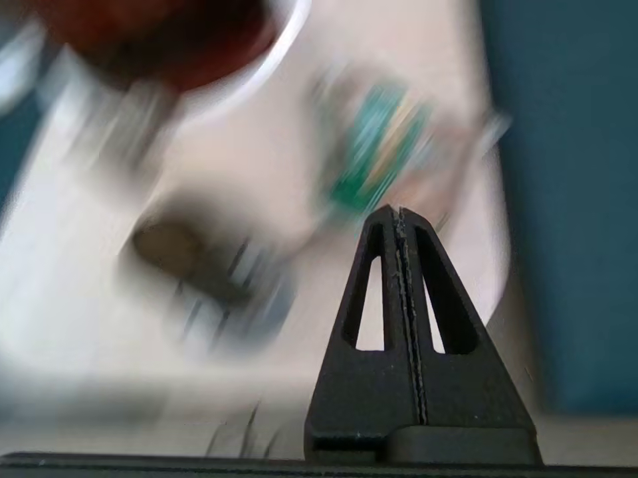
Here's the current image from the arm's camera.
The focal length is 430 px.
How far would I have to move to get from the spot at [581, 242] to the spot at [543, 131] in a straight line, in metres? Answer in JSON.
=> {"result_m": 0.266}
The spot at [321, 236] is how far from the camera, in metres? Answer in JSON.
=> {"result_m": 0.511}
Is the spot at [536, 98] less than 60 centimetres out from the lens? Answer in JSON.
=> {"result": false}
